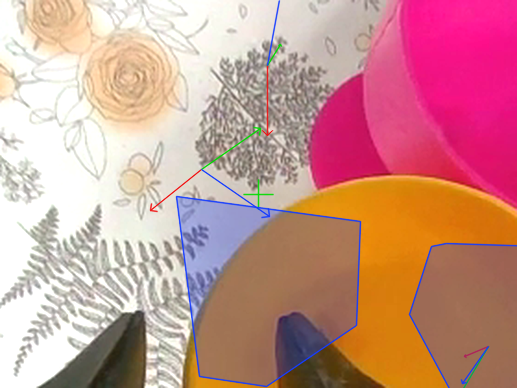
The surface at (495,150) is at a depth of 23 cm.
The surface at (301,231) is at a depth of 14 cm.
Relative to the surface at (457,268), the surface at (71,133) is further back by 15 cm.
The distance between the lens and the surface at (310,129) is 31 cm.
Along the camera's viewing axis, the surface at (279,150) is 31 cm out.
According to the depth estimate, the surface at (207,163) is 31 cm from the camera.
